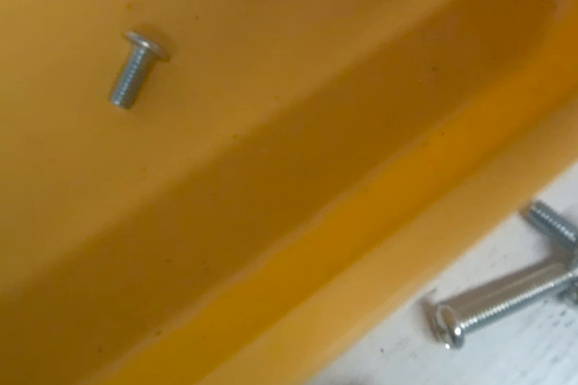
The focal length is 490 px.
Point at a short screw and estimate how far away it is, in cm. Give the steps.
Position in the image: (148, 51)
Edge pixels: (112, 89), (151, 40)
Size in pixels = sqrt((151 - 112)^2 + (89 - 40)^2) = 63 px
Real size ≈ 1.4 cm
Depth = focal length * real size / size in pixels = 490 * 1.4 / 63 = 10.9 cm
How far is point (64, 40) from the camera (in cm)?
11.7
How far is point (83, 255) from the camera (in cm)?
10.5
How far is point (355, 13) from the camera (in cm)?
12.5
